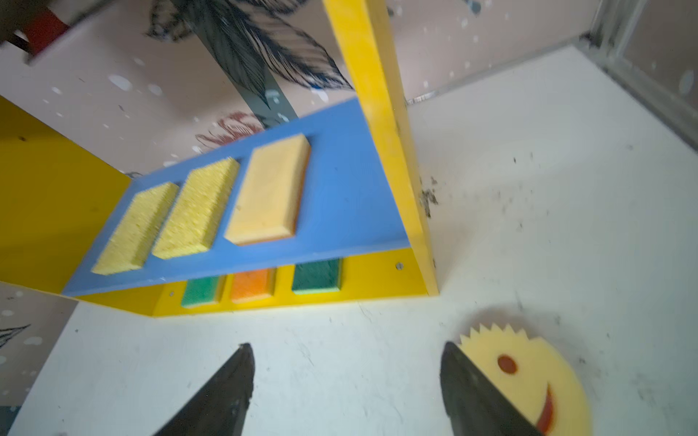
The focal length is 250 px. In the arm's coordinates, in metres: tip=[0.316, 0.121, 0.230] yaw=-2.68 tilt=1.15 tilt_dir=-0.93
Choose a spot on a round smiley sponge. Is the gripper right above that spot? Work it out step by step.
Round smiley sponge: pixel (524, 367)
Spot straight below the gripper: (419, 389)
Offset right in the picture ~ 0.094 m
Offset up in the picture ~ 0.010 m
Picture right, in the arm's axes = (cos(yaw), sin(yaw)) = (cos(-2.68), sin(-2.68)) = (-0.895, -0.445)
Picture up, in the arm's axes = (-sin(yaw), cos(yaw)) = (0.445, -0.895)
Move = offset right * picture right + offset up * picture up = 0.094 * (-0.895, -0.445) + 0.010 * (0.445, -0.895) = (-0.080, -0.051) m
Target = tip + move = (0.316, 0.121) + (-0.080, -0.051) = (0.236, 0.070) m
Distance to move = sqrt((-0.080)**2 + (-0.051)**2) = 0.095 m
Lined up (within 0.02 m)? 0.095 >= 0.02, so no
